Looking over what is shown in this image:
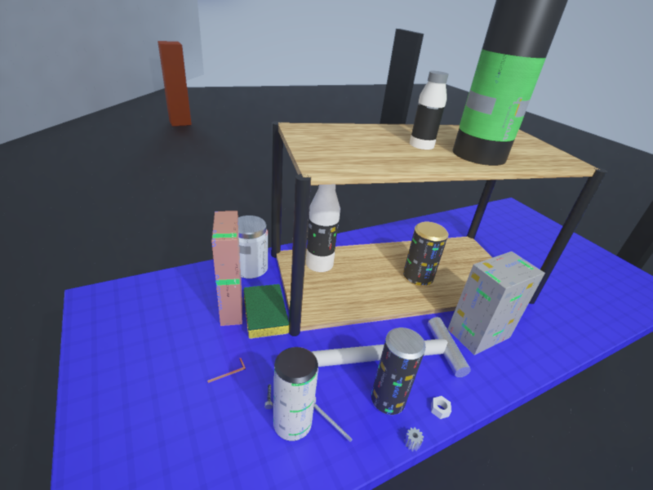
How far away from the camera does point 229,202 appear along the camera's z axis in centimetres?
223.5

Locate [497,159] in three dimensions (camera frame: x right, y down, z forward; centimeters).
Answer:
(26.9, -13.4, 58.6)

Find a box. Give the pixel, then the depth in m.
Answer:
[494, 300], 0.589 m

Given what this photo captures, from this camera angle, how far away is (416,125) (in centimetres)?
61.5

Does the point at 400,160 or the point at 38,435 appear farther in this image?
the point at 38,435

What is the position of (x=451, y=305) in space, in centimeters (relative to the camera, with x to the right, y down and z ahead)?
(24.9, 11.9, 73.9)

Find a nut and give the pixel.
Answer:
[437,410]

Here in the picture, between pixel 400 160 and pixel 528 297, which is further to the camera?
pixel 528 297

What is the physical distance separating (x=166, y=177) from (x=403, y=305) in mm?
2161

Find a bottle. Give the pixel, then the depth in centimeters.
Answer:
(429, 111), 59.2 centimeters

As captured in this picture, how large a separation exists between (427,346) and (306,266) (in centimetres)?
30.0

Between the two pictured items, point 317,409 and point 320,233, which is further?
point 320,233

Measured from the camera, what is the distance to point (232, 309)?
25.11 inches

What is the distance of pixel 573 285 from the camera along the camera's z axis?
2.781 ft

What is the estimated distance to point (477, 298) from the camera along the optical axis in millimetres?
618

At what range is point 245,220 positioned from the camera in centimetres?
73.7

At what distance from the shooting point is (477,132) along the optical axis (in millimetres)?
571

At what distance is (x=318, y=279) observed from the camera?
0.766 metres

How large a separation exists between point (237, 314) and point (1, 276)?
1.509m

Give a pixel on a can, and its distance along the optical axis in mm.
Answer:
(294, 392), 436 mm

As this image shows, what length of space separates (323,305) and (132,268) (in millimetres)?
1296
